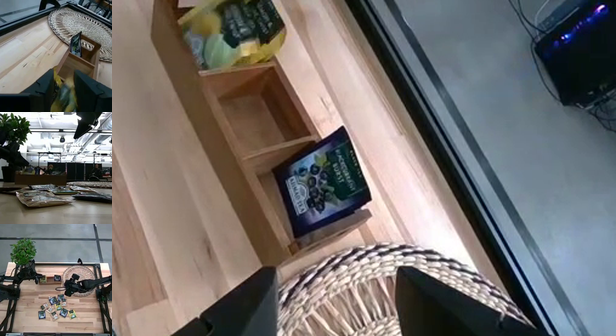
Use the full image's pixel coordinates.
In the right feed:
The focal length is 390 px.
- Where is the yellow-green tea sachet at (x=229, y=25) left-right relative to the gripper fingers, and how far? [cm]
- Left: 7.8cm.
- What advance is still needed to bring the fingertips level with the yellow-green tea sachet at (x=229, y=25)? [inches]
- 10.8in.
